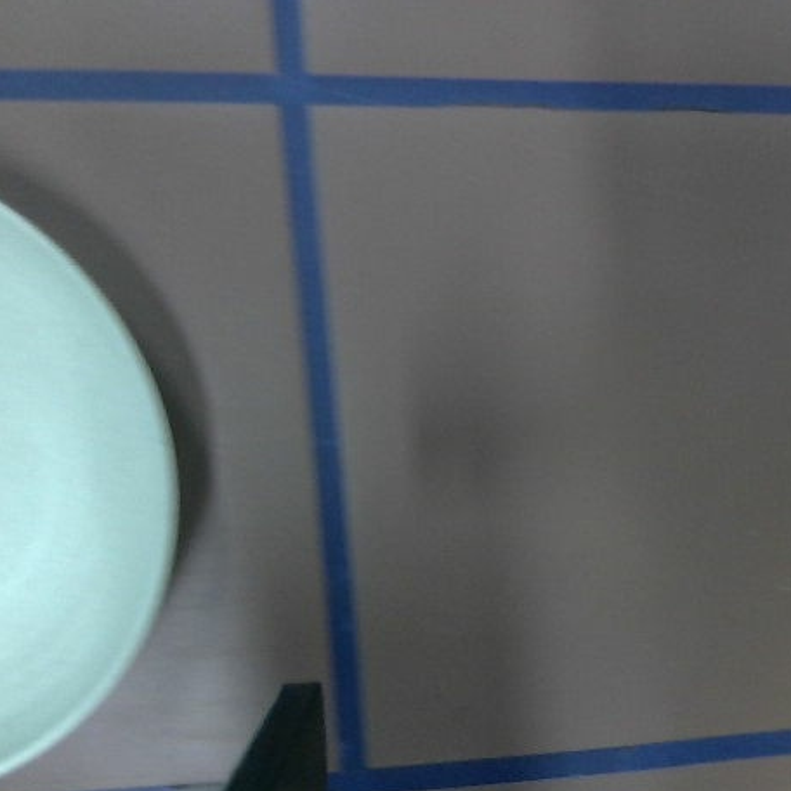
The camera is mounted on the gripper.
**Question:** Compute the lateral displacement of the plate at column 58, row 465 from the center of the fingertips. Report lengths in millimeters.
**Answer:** 161 to the left

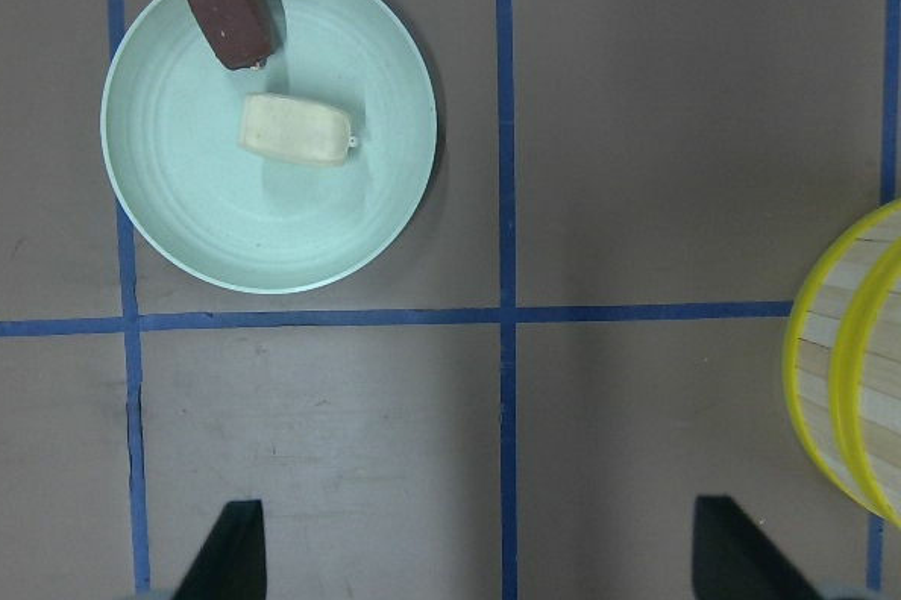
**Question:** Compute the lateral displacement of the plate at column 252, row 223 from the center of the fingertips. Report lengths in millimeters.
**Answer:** 120 to the left

